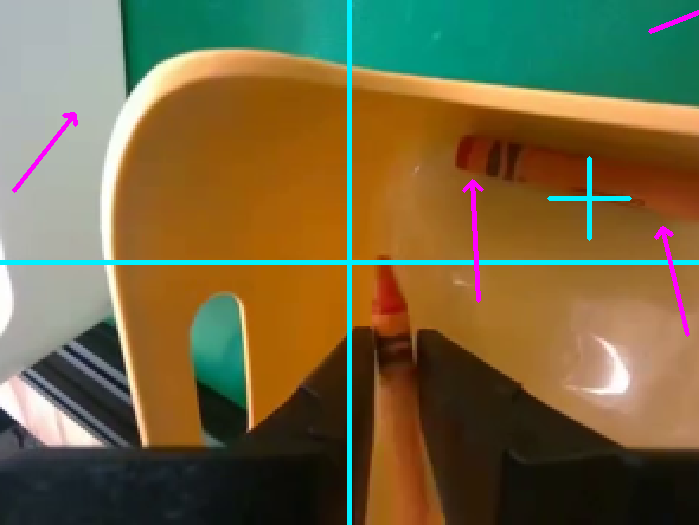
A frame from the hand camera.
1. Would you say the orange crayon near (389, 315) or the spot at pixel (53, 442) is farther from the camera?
spot at pixel (53, 442)
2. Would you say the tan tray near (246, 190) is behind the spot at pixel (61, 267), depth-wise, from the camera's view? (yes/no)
no
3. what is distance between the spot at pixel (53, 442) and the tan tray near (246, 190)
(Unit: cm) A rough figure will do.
41
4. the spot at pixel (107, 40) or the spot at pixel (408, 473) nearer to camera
spot at pixel (408, 473)
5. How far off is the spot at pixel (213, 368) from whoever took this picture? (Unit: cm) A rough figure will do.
22
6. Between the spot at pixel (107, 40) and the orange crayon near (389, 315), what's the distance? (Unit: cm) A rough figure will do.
14
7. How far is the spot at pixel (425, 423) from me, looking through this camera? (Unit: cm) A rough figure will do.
9
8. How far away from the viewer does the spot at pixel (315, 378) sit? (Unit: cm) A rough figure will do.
8
